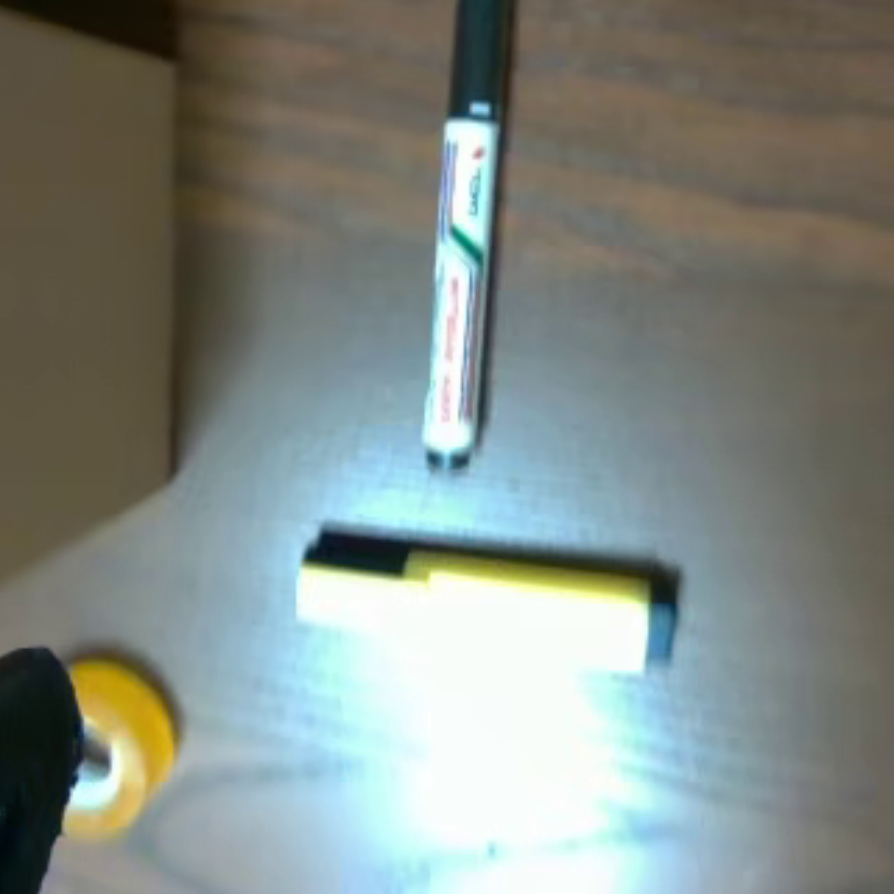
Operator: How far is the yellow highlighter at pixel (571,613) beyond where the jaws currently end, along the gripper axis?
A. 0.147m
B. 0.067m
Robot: A
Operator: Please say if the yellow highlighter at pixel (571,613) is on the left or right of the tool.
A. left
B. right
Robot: B
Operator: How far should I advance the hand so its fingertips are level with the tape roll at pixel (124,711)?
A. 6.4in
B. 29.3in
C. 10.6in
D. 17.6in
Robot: A
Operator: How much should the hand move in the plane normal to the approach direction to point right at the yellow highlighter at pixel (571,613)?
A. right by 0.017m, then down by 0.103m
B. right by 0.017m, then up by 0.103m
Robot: A
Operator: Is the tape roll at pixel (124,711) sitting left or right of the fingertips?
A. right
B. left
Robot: B
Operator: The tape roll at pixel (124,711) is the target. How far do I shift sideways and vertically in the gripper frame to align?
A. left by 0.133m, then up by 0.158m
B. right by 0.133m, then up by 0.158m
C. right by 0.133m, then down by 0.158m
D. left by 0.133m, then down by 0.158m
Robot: D
